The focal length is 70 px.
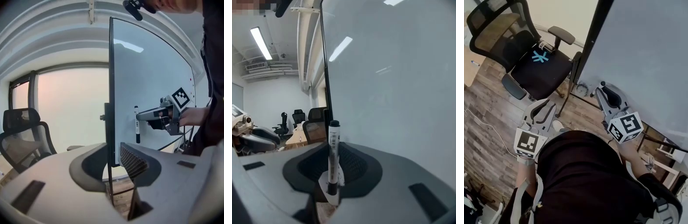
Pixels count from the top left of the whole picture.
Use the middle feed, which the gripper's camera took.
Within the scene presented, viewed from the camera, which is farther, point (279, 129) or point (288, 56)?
point (279, 129)

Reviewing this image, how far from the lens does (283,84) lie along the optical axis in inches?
88.95

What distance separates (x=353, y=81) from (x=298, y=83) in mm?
3363

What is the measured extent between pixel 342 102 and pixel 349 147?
7.8 centimetres

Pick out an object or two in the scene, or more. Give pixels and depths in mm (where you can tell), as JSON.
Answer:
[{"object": "marker", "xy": [334, 153], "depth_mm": 106}, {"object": "whiteboard", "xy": [403, 83]}]

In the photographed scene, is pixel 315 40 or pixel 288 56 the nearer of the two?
pixel 315 40

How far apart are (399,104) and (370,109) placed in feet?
0.11

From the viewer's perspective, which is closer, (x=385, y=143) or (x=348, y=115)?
(x=385, y=143)

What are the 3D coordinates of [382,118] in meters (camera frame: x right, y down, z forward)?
(0.040, 0.007, 0.073)

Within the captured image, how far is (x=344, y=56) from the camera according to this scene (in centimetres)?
10.6

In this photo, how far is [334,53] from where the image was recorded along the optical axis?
0.13 metres

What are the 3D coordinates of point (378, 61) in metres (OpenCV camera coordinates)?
(0.037, -0.051, 0.064)

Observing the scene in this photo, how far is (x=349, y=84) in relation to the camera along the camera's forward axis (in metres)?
0.11

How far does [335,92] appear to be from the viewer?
152 millimetres

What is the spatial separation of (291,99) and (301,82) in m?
0.99

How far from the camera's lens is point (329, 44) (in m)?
0.14

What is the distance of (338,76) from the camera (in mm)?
130

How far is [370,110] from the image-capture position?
0.09 m
